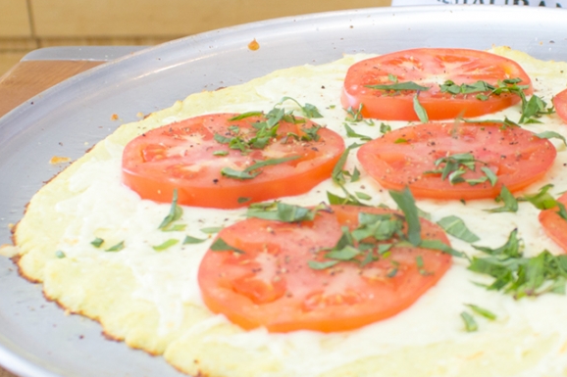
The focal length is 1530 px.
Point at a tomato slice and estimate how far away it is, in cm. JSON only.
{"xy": [330, 288], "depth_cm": 47.4}
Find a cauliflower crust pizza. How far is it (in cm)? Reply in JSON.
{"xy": [455, 225], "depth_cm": 51.8}
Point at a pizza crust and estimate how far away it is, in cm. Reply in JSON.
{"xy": [435, 332], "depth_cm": 46.4}
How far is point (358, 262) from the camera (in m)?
0.48
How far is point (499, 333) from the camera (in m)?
0.46
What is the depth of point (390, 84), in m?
0.62
